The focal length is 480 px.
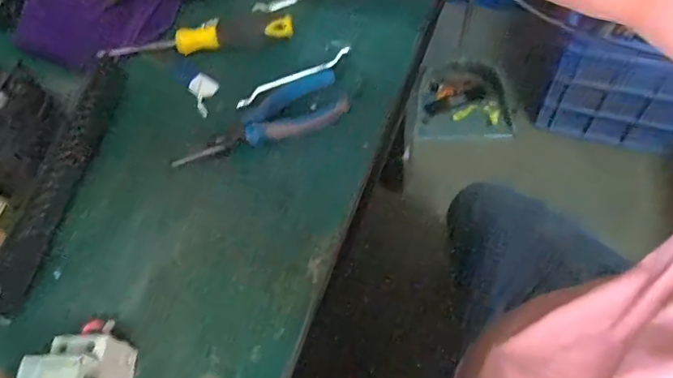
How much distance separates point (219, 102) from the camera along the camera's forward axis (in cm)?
44.6

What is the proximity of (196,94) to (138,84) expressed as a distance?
60mm

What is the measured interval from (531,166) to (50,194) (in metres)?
1.356

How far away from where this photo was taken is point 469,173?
58.81 inches

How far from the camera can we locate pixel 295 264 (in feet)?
1.179

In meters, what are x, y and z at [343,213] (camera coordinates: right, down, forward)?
(0.005, 0.019, 0.374)

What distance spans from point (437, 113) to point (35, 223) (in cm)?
120.3

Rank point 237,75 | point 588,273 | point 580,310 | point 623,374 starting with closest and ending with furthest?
point 623,374
point 580,310
point 237,75
point 588,273

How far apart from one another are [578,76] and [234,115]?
1070mm

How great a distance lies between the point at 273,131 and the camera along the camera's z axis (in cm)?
40.9

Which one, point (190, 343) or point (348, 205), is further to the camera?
point (348, 205)

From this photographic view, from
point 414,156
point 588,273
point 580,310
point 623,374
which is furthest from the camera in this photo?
point 414,156

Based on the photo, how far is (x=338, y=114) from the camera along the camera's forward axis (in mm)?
410

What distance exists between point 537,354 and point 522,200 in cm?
38.4

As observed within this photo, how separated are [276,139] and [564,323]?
258 millimetres

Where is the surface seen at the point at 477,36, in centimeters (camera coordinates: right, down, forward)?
(38.5, -41.3, 130.0)

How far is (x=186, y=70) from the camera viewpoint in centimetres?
47.4

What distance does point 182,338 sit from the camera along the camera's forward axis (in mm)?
342

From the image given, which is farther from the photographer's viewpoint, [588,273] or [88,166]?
[588,273]

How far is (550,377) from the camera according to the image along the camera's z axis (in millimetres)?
300

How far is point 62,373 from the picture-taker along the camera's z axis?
0.898 ft

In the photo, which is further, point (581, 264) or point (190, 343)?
point (581, 264)

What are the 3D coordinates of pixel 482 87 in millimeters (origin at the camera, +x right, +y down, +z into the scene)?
(455, -318, 1496)
